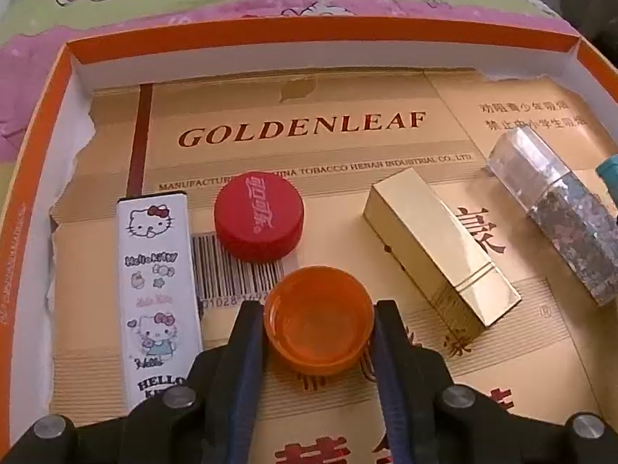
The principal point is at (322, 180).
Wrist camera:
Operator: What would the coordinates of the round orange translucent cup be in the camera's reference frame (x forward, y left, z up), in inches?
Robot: [4.9, 0.0, -1.3]
